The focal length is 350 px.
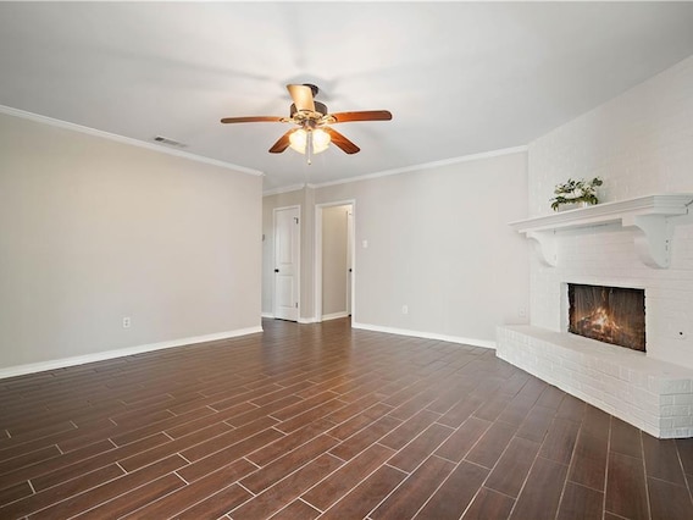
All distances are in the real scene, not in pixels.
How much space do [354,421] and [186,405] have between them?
4.31ft

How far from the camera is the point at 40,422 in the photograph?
2.35m

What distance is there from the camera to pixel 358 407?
263 cm

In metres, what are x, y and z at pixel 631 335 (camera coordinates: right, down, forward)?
(2.42, 0.64, 2.98)

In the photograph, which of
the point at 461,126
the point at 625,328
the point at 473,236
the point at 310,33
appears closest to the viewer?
the point at 310,33

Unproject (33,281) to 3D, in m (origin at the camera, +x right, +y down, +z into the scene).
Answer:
(-3.12, 0.21, 3.40)

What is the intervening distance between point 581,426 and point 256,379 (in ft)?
8.50

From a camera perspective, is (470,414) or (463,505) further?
(470,414)

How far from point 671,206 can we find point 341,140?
2.49 meters

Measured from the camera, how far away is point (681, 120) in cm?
252

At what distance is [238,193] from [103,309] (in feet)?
7.82

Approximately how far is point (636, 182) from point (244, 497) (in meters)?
3.57

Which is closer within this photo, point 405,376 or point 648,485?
point 648,485

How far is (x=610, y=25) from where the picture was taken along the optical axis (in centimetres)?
215

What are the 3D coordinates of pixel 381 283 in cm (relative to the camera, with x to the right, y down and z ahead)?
(56, 39, 562)

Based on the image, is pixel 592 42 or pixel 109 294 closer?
pixel 592 42

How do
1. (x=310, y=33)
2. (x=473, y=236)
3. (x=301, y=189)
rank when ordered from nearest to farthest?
(x=310, y=33), (x=473, y=236), (x=301, y=189)

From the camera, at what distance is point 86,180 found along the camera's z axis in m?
3.76

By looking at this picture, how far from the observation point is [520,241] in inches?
170

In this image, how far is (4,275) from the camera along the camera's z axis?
127 inches

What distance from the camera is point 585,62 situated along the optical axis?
2549 mm

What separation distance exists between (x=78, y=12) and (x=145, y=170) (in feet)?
8.01

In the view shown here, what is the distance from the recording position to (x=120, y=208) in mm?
4016
